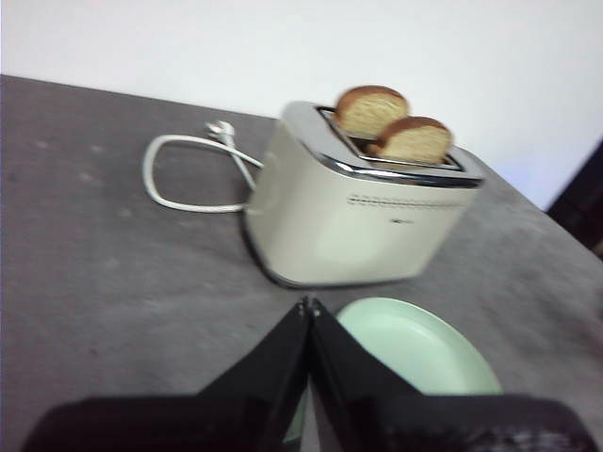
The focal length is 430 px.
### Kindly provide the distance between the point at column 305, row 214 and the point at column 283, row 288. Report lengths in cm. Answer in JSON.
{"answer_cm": 11.3}

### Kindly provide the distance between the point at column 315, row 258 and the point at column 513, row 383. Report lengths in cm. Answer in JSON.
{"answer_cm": 29.4}

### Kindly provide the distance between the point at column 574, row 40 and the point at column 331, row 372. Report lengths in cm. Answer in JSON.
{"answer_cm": 135.5}

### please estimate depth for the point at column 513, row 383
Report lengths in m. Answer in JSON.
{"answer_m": 0.524}

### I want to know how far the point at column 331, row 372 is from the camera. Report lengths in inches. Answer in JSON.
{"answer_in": 3.4}

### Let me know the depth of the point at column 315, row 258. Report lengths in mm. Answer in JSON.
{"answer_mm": 471}

